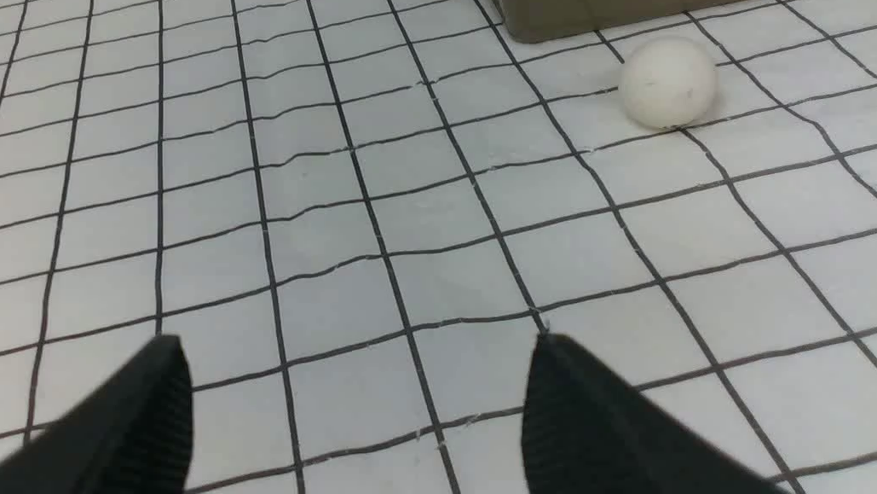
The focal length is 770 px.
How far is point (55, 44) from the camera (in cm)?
49.2
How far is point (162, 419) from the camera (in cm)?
10.0
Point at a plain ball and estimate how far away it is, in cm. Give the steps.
Location: (669, 70)
Edge pixels: (668, 37), (668, 128)
Span in pixels = 128 - 37 = 91 px
Physical span ≈ 4.0 cm
Depth = focal length * physical span / span in pixels = 770 * 4.0 / 91 = 33.8 cm
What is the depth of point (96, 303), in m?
0.322
